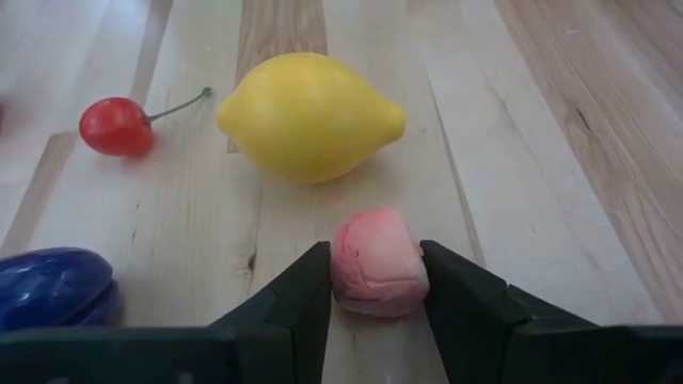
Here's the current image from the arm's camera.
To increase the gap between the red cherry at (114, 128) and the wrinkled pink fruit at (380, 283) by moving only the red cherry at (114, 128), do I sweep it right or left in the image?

left

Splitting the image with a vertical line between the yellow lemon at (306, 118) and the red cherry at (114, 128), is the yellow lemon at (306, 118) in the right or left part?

right

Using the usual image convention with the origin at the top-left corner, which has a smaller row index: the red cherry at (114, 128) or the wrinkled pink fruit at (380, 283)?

the red cherry

